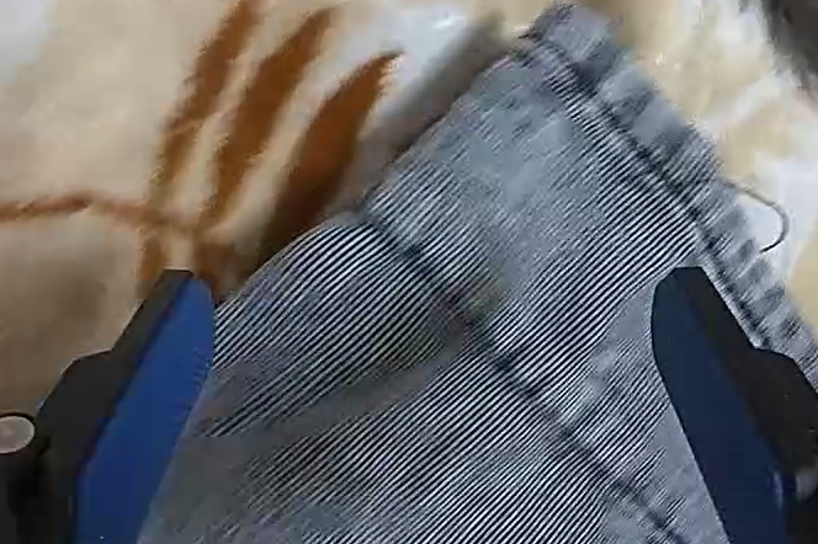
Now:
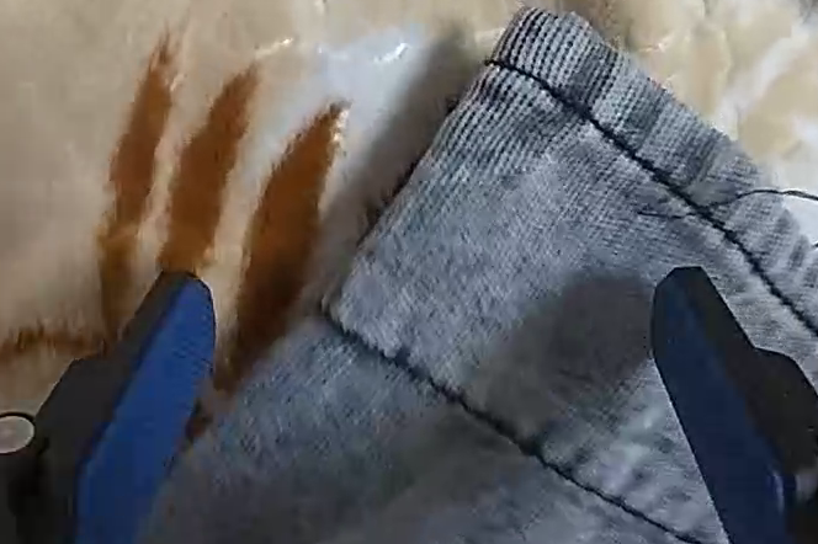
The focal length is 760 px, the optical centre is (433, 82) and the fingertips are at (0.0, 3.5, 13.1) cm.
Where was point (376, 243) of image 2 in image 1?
[409, 158]
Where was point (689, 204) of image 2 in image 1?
[662, 180]
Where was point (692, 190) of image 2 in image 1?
[667, 168]
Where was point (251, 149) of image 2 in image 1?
[317, 72]
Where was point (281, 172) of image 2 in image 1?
[335, 99]
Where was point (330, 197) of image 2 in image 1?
[369, 130]
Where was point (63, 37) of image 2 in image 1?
out of view
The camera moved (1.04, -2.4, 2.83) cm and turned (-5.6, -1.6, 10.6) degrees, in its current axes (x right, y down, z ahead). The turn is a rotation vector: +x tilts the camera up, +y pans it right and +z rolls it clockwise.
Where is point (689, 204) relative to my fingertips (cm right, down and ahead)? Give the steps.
Match in image 1: (662, 180)
Lens distortion: small
Corrected for the turn = (662, 180) rotated by (5.6, 1.6, -10.6) degrees = (691, 60)
Shift in y = 60 - 204 = -144 px
Pixels from centre = 60 - 82 = -22 px
Depth = (focal length * move down - pixels from centre * move ahead) / shift = (760 * (-2.4) - (-22) * 2.83) / (-144) = (-1824 - (-62.26)) / (-144) = -1761.74 / (-144) = 12.2 cm
Right of the camera ~ 4.3 cm
Down from the camera ~ 2.1 cm
From the fingertips = (right, down, depth) - fingertips = (4.3, 2.1, 12.2) - (0.0, 3.5, 13.1) = (4.3, -1.4, -0.9) cm
Between the fingers? maybe
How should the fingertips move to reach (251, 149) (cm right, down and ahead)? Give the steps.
Match in image 1: (317, 72)
Lens distortion: small
Corrected for the turn = (317, 72) rotated by (5.6, 1.6, -10.6) degrees = (331, 18)
Shift in y = 18 - 149 = -131 px
Pixels from centre = 18 - 82 = -64 px
Depth = (focal length * move down - pixels from centre * move ahead) / shift = (760 * (-2.4) - (-64) * 2.83) / (-131) = (-1824 - (-181.12)) / (-131) = -1642.88 / (-131) = 12.5 cm
Right of the camera = (x - centre x) * depth / focal length = (251 - 433) * 12.5 / 760 = -3.0 cm
Down from the camera = (y - centre y) * depth / focal length = (149 - 82) * 12.5 / 760 = 1.1 cm
From the fingertips = (right, down, depth) - fingertips = (-3.0, 1.1, 12.5) - (0.0, 3.5, 13.1) = (-3.0, -2.4, -0.6) cm
Between the fingers? no
